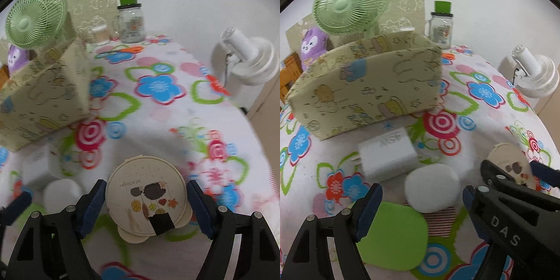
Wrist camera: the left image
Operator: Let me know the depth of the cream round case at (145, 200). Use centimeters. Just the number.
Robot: 10
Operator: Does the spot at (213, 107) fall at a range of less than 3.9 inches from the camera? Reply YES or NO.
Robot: NO
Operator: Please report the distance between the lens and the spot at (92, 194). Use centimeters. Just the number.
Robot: 9
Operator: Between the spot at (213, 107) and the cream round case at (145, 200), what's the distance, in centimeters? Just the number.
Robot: 16
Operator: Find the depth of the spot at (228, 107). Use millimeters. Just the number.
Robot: 173
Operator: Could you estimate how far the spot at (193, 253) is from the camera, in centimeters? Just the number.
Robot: 9
